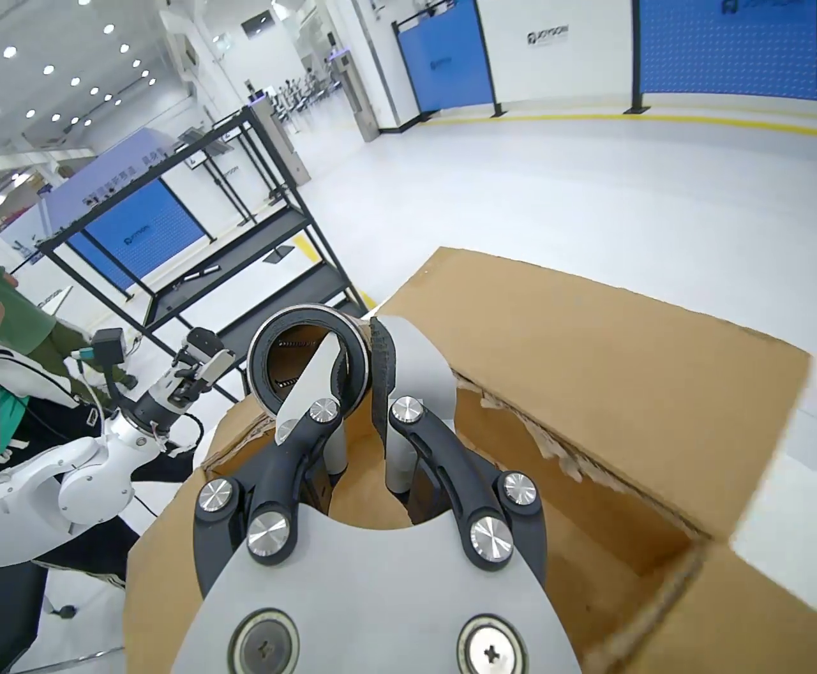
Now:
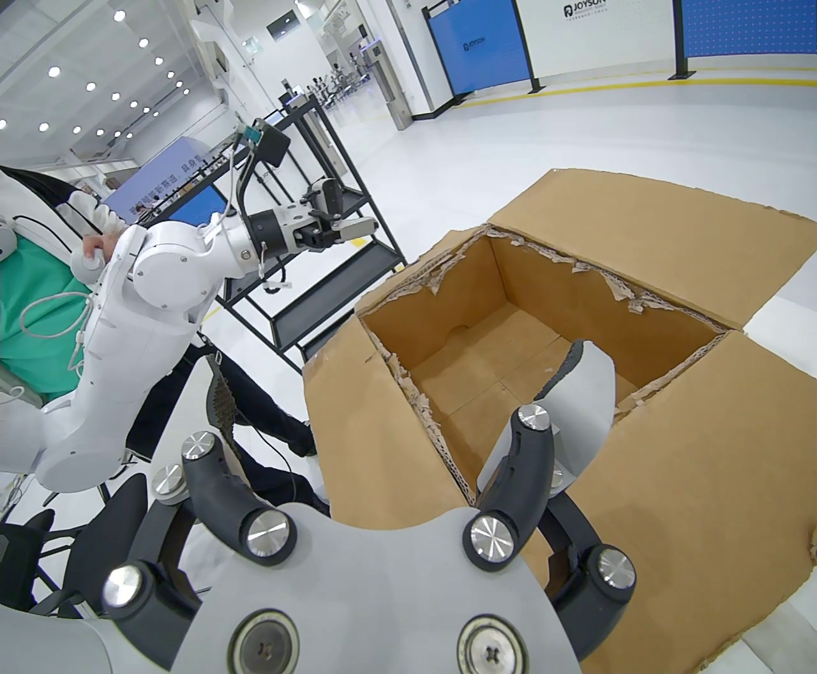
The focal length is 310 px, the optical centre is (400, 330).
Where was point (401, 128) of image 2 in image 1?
[368, 140]
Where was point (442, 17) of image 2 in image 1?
[410, 33]
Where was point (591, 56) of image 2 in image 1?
[552, 86]
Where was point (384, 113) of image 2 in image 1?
[352, 123]
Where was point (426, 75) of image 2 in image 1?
[393, 90]
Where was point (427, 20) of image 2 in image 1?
[396, 34]
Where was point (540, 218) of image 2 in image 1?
[441, 309]
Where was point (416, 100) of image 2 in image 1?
[383, 114]
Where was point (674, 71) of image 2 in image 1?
[629, 106]
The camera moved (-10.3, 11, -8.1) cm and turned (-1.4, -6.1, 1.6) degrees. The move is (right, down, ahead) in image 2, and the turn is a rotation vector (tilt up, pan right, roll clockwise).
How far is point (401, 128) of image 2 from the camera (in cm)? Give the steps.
Same point in image 1: (368, 140)
Lens distortion: small
Corrected for the turn = (368, 140) rotated by (1.4, 6.1, -1.6) degrees = (395, 131)
Parallax in x = 395 - 401 = -6 px, too small to triangulate
Estimated depth ≈ 452.2 cm
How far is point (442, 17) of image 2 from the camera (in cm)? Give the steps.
Same point in image 1: (410, 33)
Lens distortion: too large to triangulate
Estimated depth ≈ 343.2 cm
